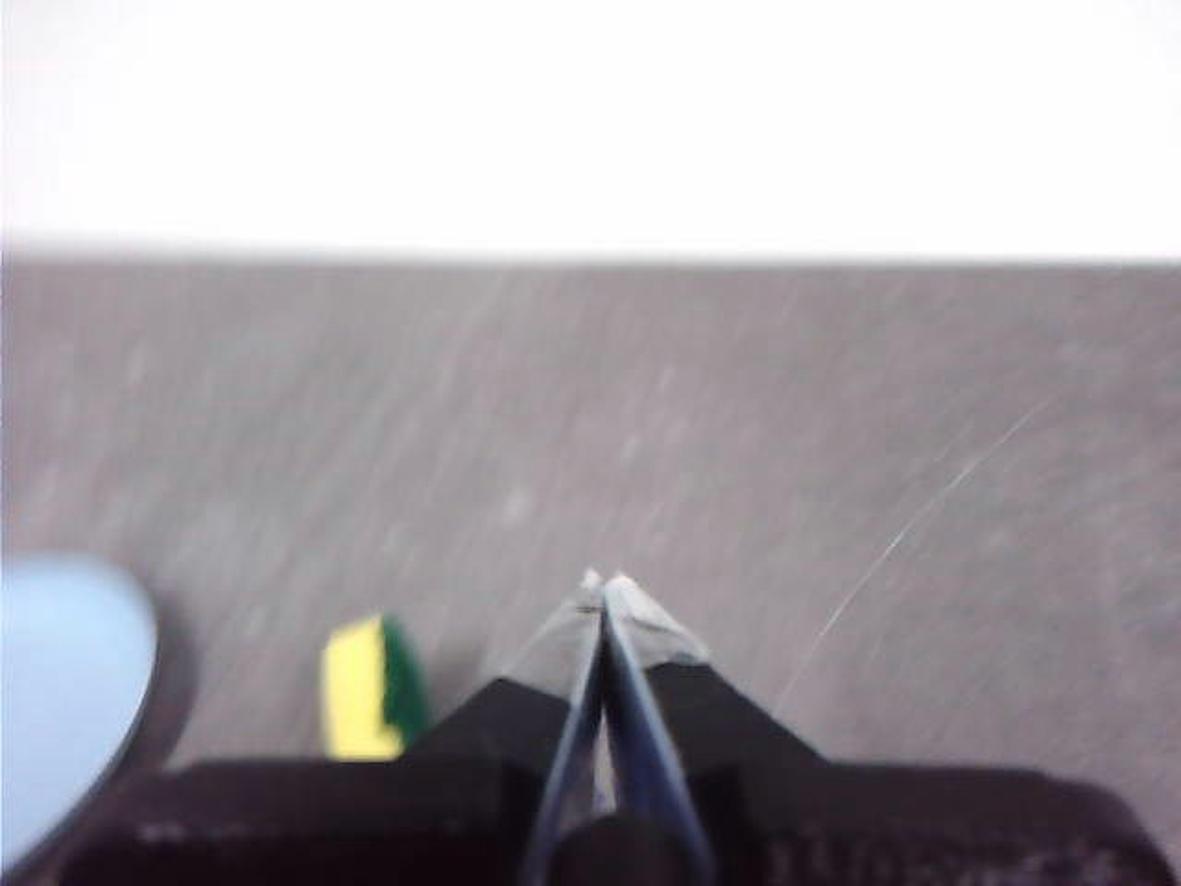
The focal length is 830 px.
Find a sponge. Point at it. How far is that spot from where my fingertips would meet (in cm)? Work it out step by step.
Where the fingertips would meet: pixel (604, 601), depth ≈ 13.4 cm
Sponge: pixel (373, 689), depth ≈ 33.2 cm
Ahead = object depth − fingertip depth = 33.2 − 13.4 = 19.8 cm
Right of the fingertips ≈ -9.2 cm
Down from the fingertips ≈ 7.3 cm
Straight-line distance = √(ahead² + right² + down²) = √(19.8² + (-9.2)² + 7.3²) = 23.0 cm
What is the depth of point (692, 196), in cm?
73.0
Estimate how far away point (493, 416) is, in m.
0.591
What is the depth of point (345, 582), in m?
0.469
